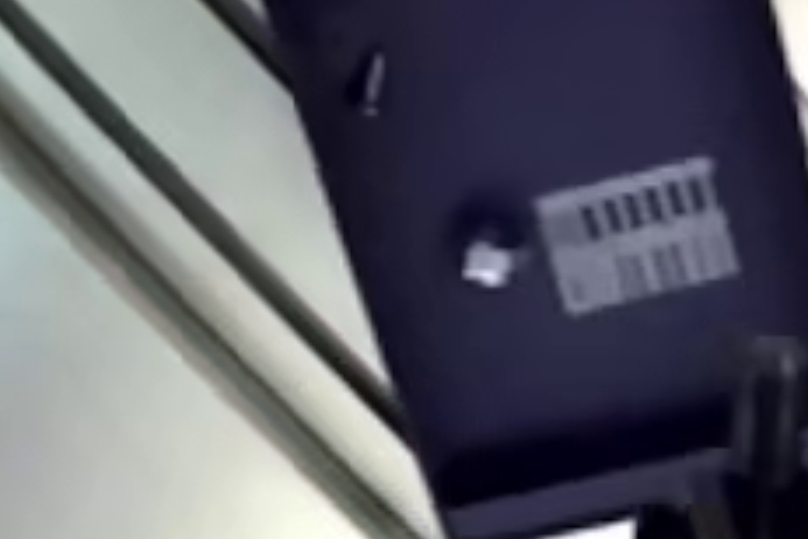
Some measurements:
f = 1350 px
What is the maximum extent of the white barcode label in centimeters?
5.1
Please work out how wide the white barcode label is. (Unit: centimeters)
3.5
